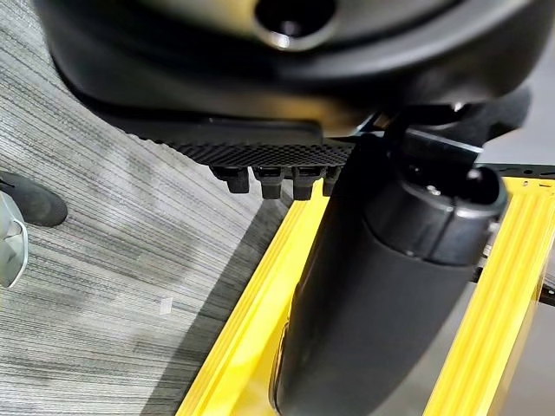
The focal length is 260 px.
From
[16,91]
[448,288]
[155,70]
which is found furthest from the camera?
[16,91]

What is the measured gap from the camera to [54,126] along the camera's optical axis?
433 millimetres

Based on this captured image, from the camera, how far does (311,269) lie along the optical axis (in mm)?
85

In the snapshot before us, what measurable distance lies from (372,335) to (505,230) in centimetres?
39.6

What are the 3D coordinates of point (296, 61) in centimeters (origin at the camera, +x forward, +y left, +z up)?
(4.5, -0.1, 2.7)

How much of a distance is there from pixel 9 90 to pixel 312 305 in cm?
58.1

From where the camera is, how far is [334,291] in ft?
0.248

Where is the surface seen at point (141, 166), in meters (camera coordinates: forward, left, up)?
(0.528, 0.299, 0.109)

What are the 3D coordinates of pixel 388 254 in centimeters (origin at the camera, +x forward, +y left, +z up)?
(6.5, -2.4, -0.8)

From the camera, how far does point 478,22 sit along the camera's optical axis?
0.038 meters

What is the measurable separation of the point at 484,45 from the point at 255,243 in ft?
2.410

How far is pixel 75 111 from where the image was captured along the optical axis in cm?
44.5

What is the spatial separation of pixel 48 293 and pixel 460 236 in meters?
0.651

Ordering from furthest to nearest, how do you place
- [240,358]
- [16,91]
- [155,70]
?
[240,358] → [16,91] → [155,70]

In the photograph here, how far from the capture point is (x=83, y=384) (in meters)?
0.545

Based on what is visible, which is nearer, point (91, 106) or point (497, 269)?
point (91, 106)

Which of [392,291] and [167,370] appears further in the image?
[167,370]

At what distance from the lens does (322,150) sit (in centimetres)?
8.5

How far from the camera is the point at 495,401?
0.311m

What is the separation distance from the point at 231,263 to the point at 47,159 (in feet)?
1.428

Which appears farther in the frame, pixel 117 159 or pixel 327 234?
pixel 117 159

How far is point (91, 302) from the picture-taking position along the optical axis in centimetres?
52.5

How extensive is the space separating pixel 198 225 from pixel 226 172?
51.0cm
